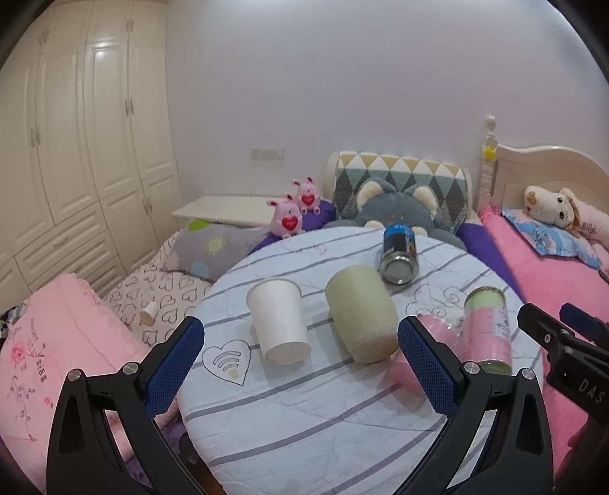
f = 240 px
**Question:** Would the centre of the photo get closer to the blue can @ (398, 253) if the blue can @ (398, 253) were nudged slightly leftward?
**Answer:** yes

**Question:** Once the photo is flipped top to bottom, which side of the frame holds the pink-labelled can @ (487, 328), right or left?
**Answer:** right

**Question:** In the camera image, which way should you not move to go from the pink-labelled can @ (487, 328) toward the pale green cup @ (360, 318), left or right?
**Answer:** right

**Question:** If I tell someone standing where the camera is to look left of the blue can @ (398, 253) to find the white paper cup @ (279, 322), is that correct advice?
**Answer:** yes

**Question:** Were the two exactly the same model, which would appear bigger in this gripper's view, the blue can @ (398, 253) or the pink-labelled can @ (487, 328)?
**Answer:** the pink-labelled can

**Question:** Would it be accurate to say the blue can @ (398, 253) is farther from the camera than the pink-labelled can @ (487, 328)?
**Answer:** yes

